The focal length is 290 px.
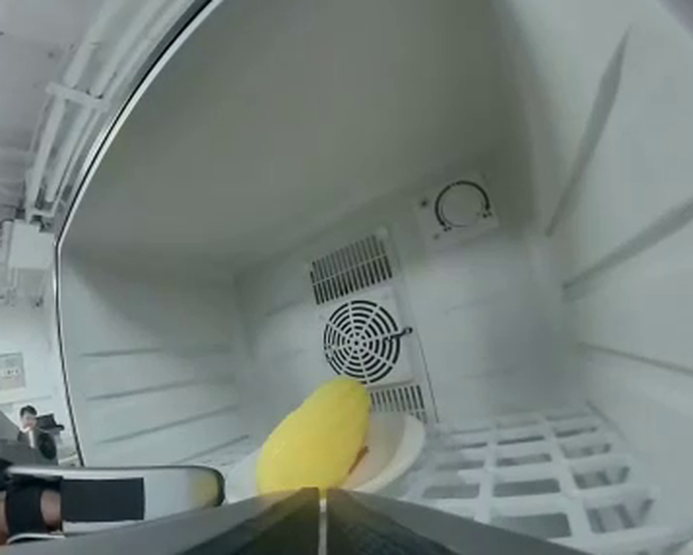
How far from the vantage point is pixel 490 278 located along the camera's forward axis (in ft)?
0.766

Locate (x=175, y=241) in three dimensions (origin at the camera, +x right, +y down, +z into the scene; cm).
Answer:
(-16.9, -4.2, 27.2)

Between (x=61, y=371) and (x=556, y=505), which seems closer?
(x=556, y=505)

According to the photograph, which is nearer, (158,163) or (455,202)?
(158,163)

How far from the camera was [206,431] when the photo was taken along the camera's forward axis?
27.3 cm

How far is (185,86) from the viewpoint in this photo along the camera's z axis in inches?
5.49

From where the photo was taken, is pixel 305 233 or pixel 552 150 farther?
pixel 305 233

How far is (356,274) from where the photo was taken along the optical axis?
29.4 cm

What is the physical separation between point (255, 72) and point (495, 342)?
247 mm

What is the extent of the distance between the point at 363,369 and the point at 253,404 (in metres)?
0.165

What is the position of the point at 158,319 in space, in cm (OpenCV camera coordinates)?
(-20.1, 3.8, 27.8)

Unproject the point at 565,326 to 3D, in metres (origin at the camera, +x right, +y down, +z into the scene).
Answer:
(0.160, 0.029, 0.187)

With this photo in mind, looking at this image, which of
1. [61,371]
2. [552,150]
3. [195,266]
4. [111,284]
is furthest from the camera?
[195,266]

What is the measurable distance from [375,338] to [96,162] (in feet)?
0.865

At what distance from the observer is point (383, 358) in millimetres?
263

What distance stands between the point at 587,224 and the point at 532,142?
0.064 metres

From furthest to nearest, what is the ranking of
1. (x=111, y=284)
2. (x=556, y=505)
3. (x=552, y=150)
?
1. (x=111, y=284)
2. (x=552, y=150)
3. (x=556, y=505)

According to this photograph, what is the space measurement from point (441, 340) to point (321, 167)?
17.4 cm

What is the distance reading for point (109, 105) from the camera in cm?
14.5

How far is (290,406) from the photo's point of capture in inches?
12.38

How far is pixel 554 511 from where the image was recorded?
74mm

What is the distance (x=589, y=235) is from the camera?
0.395 ft

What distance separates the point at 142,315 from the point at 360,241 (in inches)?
9.30
